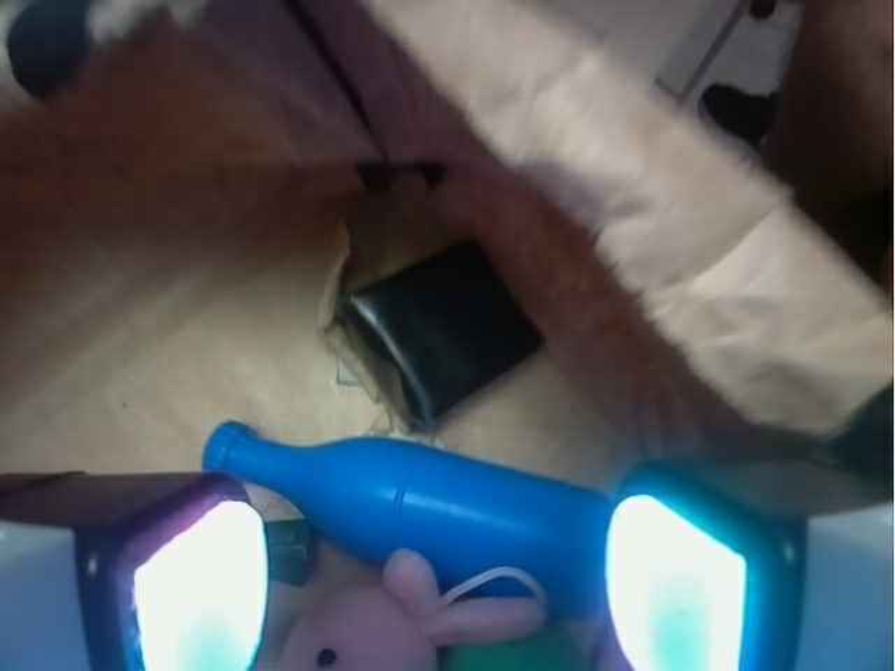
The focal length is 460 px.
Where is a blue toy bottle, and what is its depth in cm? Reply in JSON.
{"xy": [378, 495], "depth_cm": 11.5}
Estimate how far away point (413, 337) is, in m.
0.13
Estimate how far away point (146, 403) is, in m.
0.14
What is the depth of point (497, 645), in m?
0.11
